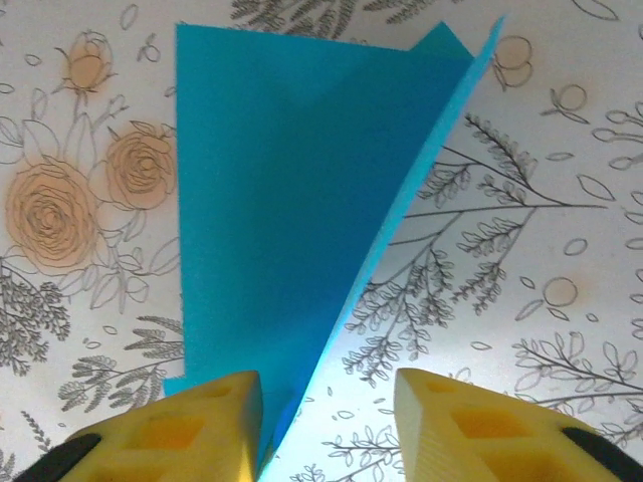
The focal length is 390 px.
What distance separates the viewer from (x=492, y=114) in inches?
4.37

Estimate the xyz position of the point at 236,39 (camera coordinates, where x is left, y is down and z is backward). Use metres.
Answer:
(0.027, -0.062, -0.120)

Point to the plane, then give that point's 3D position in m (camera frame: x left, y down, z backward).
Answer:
(281, 202), at (0.013, -0.012, -0.120)

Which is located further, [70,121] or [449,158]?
[70,121]

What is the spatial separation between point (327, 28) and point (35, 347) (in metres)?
0.16

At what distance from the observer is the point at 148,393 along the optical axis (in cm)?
14.6

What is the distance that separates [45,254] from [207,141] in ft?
0.26

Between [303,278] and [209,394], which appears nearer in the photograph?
[209,394]

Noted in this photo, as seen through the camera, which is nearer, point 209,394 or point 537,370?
point 209,394

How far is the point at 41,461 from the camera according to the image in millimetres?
57

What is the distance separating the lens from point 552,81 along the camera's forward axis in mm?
107

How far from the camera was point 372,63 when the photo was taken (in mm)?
110

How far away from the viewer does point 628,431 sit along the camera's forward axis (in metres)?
0.12

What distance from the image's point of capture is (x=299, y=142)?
11.6 centimetres

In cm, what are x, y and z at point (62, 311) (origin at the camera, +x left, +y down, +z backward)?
(10.0, 2.7, -14.8)

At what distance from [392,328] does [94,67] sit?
0.13 meters

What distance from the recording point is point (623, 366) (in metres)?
0.12

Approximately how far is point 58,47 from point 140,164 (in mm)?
48
